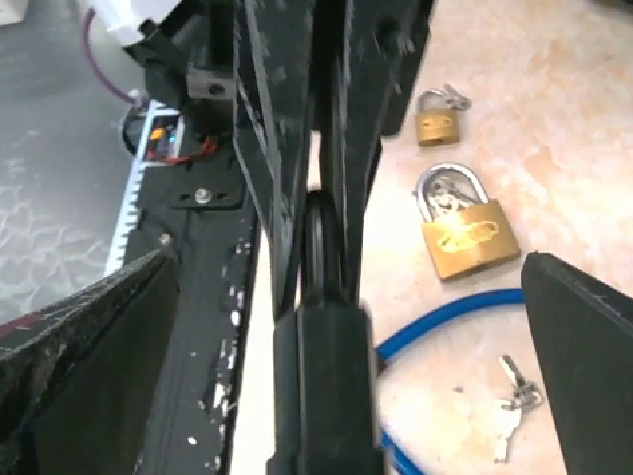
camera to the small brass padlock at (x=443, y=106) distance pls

approx. 541 millimetres

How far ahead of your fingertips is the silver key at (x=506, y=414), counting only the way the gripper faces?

approx. 59 millimetres

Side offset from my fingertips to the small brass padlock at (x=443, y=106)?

72 millimetres to the right

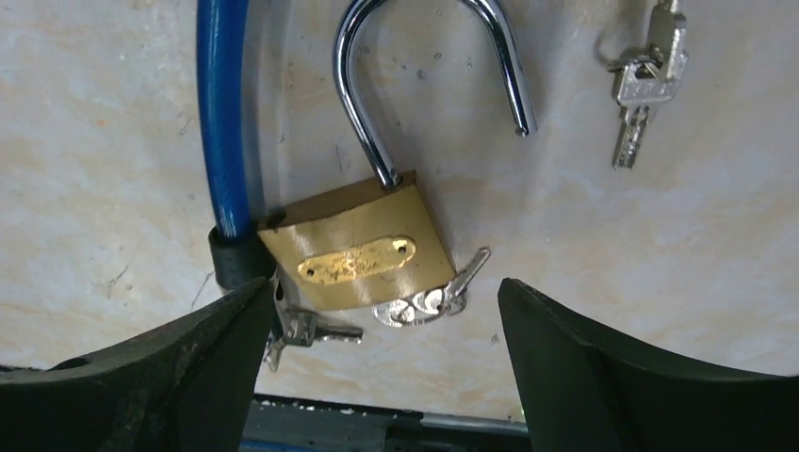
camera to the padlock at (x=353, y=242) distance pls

approx. 152 millimetres

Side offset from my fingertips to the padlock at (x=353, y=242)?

13 millimetres to the left

